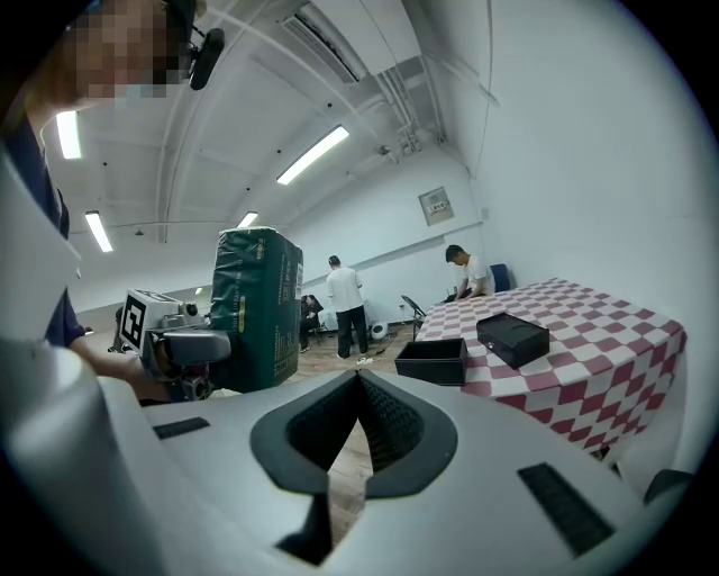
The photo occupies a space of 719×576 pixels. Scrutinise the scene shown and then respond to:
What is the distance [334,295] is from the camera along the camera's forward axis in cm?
254.4

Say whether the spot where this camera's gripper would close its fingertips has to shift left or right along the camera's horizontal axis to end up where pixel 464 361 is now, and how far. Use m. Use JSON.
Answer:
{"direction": "right", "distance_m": 0.315}

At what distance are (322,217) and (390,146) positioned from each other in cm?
201.7

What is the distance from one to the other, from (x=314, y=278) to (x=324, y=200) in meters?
1.838

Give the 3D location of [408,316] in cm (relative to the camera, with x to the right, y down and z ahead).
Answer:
(94.2, 58.2, 320.2)

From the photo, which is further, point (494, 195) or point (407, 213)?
point (407, 213)

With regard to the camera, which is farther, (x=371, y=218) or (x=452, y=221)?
(x=371, y=218)

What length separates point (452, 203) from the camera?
2385mm

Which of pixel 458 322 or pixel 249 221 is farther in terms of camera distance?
pixel 249 221

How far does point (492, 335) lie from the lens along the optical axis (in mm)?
469

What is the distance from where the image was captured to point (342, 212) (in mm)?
3371

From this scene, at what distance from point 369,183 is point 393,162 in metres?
0.613

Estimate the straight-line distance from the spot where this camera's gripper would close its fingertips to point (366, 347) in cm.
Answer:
268.1

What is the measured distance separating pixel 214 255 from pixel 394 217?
4666 millimetres

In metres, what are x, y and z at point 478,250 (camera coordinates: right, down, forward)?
(1.872, -0.577, 2.346)

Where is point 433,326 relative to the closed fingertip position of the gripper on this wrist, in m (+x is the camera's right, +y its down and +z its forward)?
(0.420, 0.173, 0.795)

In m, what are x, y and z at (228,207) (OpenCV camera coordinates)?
(-2.823, -1.704, 2.924)

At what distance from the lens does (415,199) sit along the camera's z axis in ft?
8.755

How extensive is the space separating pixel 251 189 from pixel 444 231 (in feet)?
11.948

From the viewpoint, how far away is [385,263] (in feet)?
10.557

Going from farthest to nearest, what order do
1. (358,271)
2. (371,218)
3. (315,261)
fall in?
(315,261), (358,271), (371,218)

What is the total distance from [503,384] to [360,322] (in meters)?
2.376

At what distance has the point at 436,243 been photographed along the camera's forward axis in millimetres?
2708

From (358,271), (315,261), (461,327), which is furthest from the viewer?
(315,261)

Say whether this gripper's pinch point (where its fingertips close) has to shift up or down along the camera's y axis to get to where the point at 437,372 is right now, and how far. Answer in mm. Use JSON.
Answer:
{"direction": "down", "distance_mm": 193}

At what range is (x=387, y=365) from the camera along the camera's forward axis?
6.592ft

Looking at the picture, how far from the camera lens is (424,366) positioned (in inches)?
17.57
